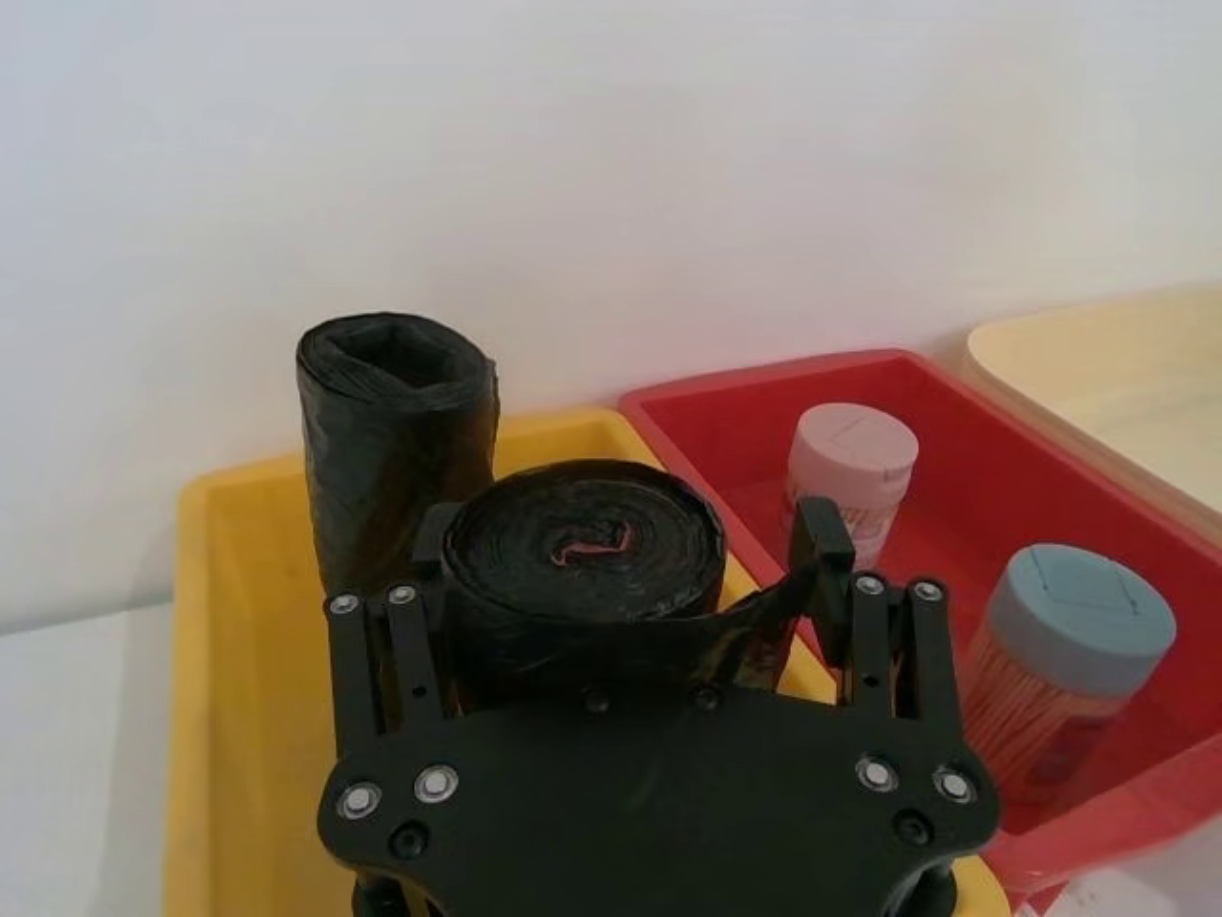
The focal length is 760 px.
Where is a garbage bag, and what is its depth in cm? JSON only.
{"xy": [401, 402], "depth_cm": 17.3}
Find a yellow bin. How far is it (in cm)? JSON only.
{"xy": [252, 746], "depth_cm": 25.9}
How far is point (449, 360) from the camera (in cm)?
18.9
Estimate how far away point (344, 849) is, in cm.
9.7
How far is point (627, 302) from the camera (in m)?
0.346
